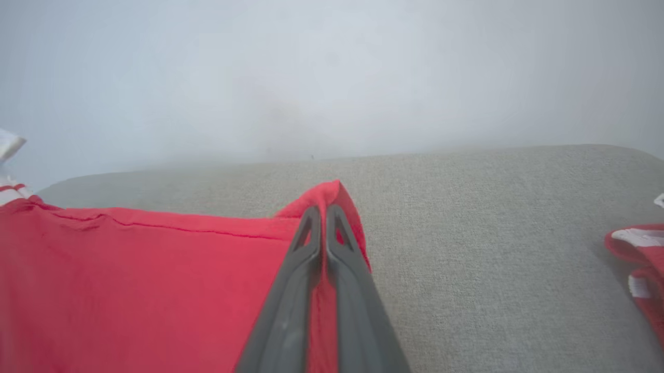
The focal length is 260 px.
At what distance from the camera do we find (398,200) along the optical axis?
28.8 cm

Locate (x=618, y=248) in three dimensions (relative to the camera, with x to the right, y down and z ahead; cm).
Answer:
(22.4, 3.3, 19.0)

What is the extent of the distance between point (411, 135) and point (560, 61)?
245 millimetres

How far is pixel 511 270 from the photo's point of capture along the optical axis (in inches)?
8.34

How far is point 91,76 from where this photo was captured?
458mm

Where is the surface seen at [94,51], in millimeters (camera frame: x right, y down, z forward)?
(-424, -275, 425)

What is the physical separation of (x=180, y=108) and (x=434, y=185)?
19.42 inches

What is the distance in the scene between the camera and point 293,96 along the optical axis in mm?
460

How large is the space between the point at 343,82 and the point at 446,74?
16.8 centimetres

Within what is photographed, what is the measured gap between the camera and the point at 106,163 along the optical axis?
0.607 m

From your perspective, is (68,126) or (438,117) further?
(68,126)

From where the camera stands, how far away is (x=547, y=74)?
1.279 feet

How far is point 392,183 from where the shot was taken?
0.312m

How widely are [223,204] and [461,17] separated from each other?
1.374ft

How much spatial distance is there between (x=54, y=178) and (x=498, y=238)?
39.88 inches

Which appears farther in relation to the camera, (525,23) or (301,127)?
(301,127)

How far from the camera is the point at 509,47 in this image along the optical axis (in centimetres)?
37.1

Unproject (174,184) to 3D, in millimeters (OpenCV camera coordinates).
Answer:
(-232, -32, 368)

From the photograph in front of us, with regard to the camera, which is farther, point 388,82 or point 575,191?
point 388,82

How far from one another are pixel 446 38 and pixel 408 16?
67 millimetres

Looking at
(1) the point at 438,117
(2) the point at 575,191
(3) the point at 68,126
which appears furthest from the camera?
(3) the point at 68,126

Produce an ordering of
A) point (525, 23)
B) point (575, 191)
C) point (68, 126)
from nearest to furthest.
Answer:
point (575, 191), point (525, 23), point (68, 126)

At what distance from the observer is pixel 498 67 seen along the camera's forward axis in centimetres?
39.2
